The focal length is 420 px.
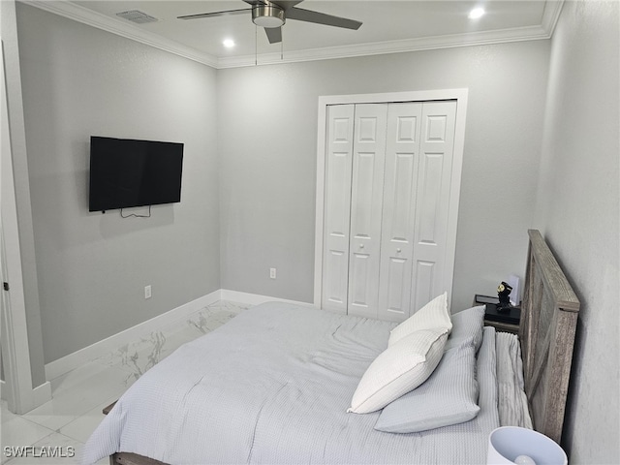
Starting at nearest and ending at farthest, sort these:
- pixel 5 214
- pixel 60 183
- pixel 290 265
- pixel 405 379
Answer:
pixel 405 379, pixel 5 214, pixel 60 183, pixel 290 265

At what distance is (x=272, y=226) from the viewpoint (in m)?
4.57

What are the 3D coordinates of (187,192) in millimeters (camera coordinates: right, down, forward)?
(-1246, -409, 4293)

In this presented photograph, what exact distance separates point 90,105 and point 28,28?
23.9 inches

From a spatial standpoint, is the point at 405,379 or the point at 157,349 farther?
the point at 157,349

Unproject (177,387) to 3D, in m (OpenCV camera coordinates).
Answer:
(-0.62, 0.72, 1.96)

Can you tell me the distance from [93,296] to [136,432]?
5.85ft

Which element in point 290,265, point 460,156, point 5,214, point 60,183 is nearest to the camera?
point 5,214

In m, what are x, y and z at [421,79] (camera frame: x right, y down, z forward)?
(0.99, -1.35, 3.74)

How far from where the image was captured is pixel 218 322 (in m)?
4.31

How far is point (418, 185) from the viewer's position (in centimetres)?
386

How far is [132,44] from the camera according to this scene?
3.55m

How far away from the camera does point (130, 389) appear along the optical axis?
205cm

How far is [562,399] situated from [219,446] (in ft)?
4.30

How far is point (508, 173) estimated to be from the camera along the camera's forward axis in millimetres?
3562

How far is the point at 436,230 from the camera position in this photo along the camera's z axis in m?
3.85

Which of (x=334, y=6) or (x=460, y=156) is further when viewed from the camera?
(x=460, y=156)

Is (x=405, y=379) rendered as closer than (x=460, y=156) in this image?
Yes

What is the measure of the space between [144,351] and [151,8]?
8.88 feet

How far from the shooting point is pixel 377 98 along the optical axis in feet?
12.8

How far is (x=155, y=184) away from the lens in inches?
148

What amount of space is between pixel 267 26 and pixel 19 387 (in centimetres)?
268

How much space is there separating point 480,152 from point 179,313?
10.7 feet
